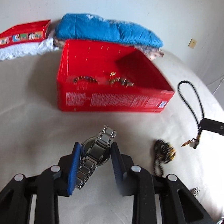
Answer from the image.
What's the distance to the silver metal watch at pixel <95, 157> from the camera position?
0.11 meters

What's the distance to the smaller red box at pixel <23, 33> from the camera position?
0.32 meters

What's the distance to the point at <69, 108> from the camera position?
0.22 meters

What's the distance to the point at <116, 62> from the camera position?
0.41 meters

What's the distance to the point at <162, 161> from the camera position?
0.21 meters

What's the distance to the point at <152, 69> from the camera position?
0.33 meters

